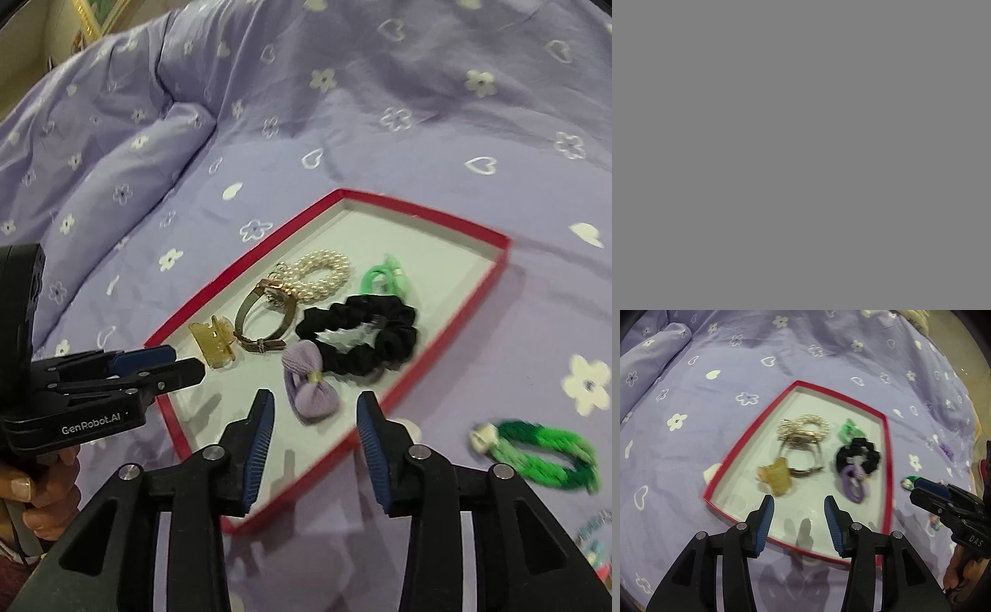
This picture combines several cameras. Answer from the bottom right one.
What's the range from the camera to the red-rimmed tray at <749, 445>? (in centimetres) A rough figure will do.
Maybe 19 cm.
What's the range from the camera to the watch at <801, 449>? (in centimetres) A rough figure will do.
Maybe 21 cm.
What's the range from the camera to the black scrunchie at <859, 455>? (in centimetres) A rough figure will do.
Maybe 19 cm.
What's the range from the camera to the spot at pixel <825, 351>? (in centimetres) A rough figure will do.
Maybe 31 cm.
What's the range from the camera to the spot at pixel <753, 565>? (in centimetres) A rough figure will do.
Maybe 12 cm.
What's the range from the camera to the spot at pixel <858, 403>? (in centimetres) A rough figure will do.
Maybe 27 cm.
